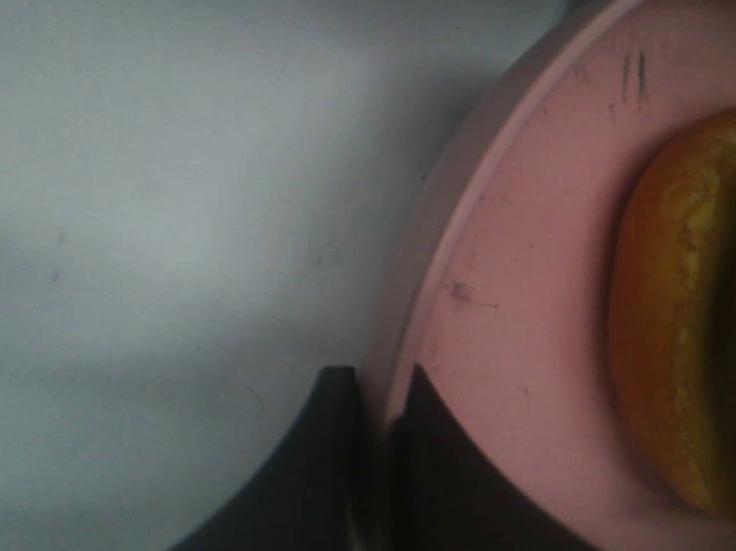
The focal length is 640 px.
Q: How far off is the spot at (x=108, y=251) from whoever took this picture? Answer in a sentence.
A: The spot at (x=108, y=251) has a depth from the camera of 17.6 cm.
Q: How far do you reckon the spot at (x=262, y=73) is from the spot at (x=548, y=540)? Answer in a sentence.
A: The direct distance between the spot at (x=262, y=73) and the spot at (x=548, y=540) works out to 15.6 cm.
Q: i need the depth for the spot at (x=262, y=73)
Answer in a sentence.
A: The distance from the camera to the spot at (x=262, y=73) is 18.7 cm.
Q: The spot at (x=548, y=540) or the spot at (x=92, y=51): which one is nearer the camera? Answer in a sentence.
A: Of the two, the spot at (x=548, y=540) and the spot at (x=92, y=51), the one nearest the camera is the spot at (x=548, y=540).
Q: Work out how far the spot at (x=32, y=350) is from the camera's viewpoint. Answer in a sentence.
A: Seen from the camera, the spot at (x=32, y=350) lies at a depth of 17.2 cm.
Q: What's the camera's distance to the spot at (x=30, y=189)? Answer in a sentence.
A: Measured from the camera, the spot at (x=30, y=189) is 16.1 cm away.
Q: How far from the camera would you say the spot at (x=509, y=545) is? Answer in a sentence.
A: The z-distance from the camera to the spot at (x=509, y=545) is 6.6 cm.
